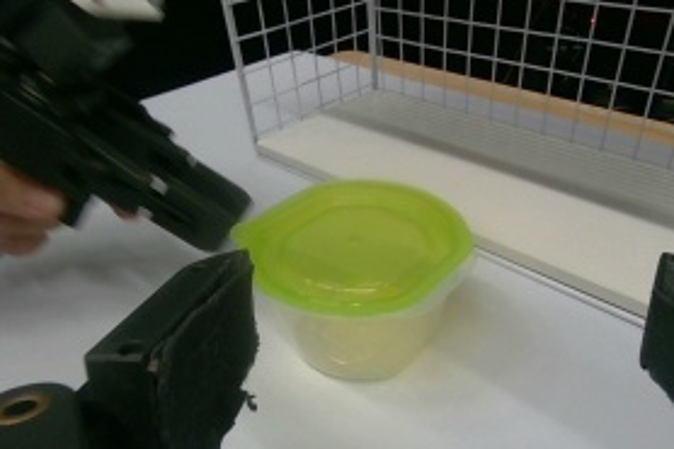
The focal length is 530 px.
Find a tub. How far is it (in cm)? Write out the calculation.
Position in the image: (357, 270)
Edge pixels: (283, 319), (462, 217)
Size in pixels = √((462 − 283)² + (319 − 217)²) = 206 px
Physical size ≈ 9.6 cm
Depth = focal length × physical size / size in pixels = 530 × 9.6 / 206 = 24.7 cm
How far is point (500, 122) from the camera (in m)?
0.456
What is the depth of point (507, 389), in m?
0.251
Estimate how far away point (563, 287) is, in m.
0.301
